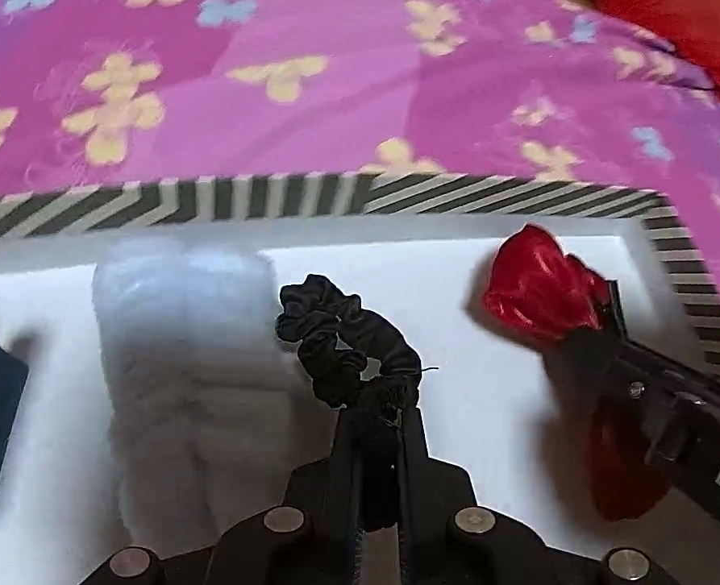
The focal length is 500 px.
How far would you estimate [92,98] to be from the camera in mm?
191

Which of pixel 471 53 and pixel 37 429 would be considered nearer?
pixel 37 429

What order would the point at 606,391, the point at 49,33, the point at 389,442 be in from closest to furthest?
the point at 389,442
the point at 606,391
the point at 49,33

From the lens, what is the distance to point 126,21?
225mm

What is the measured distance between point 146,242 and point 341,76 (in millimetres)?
139

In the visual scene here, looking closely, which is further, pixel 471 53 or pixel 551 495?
pixel 471 53

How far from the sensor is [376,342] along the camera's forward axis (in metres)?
0.14

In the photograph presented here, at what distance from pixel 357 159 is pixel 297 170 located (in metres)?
0.03

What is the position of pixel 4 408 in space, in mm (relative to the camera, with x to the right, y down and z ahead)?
(-105, 34, 115)

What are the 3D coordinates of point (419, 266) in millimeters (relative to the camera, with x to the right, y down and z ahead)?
(22, -10, 182)

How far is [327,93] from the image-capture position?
209mm

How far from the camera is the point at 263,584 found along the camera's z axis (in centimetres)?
6.2

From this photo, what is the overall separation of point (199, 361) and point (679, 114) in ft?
1.40

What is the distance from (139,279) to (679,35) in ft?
2.01

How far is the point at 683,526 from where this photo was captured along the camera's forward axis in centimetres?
15.5

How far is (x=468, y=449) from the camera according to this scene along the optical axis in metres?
0.15

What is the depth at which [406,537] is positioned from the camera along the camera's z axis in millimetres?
77
